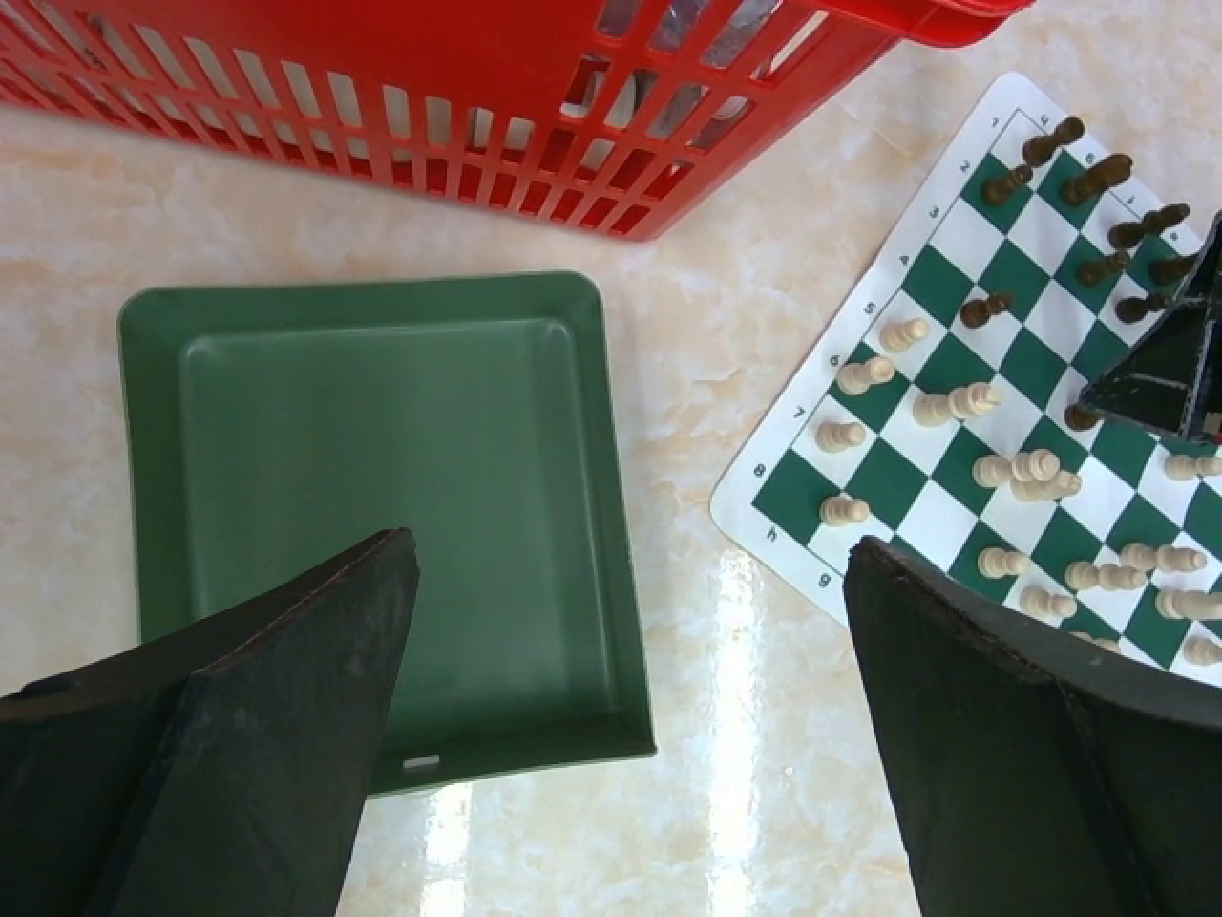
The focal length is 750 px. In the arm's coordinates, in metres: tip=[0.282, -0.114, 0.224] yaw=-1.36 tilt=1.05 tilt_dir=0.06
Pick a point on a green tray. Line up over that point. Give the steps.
Green tray: at (308, 419)
Where the gripper would land: (521, 568)
Gap right in the image ≈ -0.097 m
Gap up in the image ≈ 0.066 m
Image right, in the arm's axes = (cos(yaw), sin(yaw)) = (cos(-1.36), sin(-1.36)) = (0.209, -0.978)
Image up, in the arm's axes = (-sin(yaw), cos(yaw)) = (0.978, 0.209)
Move = gap right × image right + gap up × image up = -0.097 × (0.209, -0.978) + 0.066 × (0.978, 0.209) = (0.044, 0.109) m
Goal = tip + move = (0.282, -0.114) + (0.044, 0.109) = (0.326, -0.005) m
Distance to move = √(0.044² + 0.109²) = 0.118 m
Lined up already (within 0.02 m)? 0.118 ≥ 0.02, so no
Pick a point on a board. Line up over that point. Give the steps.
Board: at (957, 249)
Where the gripper would land: (521, 568)
Gap right in the image ≈ 0.242 m
Gap up in the image ≈ 0.179 m
Image right, in the arm's axes = (cos(yaw), sin(yaw)) = (cos(-1.36), sin(-1.36)) = (0.209, -0.978)
Image up, in the arm's axes = (-sin(yaw), cos(yaw)) = (0.978, 0.209)
Move = gap right × image right + gap up × image up = 0.242 × (0.209, -0.978) + 0.179 × (0.978, 0.209) = (0.226, -0.199) m
Goal = tip + move = (0.282, -0.114) + (0.226, -0.199) = (0.508, -0.313) m
Distance to move = √(0.226² + (-0.199)²) = 0.301 m
Lined up already (within 0.02 m)? 0.301 ≥ 0.02, so no
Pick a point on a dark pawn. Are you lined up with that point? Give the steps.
Dark pawn: at (1041, 148)
Where the gripper would land: (521, 568)
Gap right in the image ≈ 0.292 m
Gap up in the image ≈ 0.241 m
Image right, in the arm's axes = (cos(yaw), sin(yaw)) = (cos(-1.36), sin(-1.36)) = (0.209, -0.978)
Image up, in the arm's axes = (-sin(yaw), cos(yaw)) = (0.978, 0.209)
Move = gap right × image right + gap up × image up = 0.292 × (0.209, -0.978) + 0.241 × (0.978, 0.209) = (0.297, -0.235) m
Goal = tip + move = (0.282, -0.114) + (0.297, -0.235) = (0.579, -0.349) m
Distance to move = √(0.297² + (-0.235)²) = 0.379 m
Lined up (within 0.02 m)? 0.379 ≥ 0.02, so no
